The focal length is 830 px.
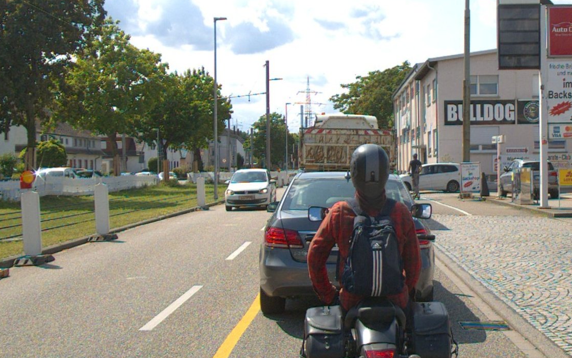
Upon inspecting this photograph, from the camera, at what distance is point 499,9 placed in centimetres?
2510

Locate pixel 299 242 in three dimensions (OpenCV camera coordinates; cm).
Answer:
(13, 58, 800)

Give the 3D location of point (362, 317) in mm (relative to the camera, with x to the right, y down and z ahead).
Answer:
(428, 737, 4623)

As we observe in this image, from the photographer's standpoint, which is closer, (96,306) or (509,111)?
(96,306)

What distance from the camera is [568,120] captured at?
25008 mm

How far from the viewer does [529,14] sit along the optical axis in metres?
25.0

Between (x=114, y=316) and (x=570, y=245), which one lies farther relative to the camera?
(x=570, y=245)

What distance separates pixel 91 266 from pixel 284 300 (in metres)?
6.18

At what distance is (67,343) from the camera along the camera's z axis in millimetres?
7675

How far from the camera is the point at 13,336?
321 inches

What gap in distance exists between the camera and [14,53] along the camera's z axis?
139ft

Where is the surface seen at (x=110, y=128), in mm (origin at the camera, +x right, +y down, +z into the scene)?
(-11595, -3212, 56255)

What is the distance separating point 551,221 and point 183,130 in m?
56.0

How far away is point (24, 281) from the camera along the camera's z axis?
40.9ft

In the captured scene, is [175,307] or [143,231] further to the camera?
[143,231]

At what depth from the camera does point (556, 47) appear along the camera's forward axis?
81.7 feet

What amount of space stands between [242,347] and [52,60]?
4031 centimetres

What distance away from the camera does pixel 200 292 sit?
33.9 feet

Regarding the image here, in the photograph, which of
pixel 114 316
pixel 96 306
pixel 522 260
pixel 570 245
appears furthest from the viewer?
pixel 570 245

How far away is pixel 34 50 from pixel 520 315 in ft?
124

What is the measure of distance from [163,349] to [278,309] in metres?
1.80

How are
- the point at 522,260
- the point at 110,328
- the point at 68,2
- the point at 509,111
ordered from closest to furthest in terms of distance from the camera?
1. the point at 110,328
2. the point at 522,260
3. the point at 68,2
4. the point at 509,111

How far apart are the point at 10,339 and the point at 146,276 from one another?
4.26 metres
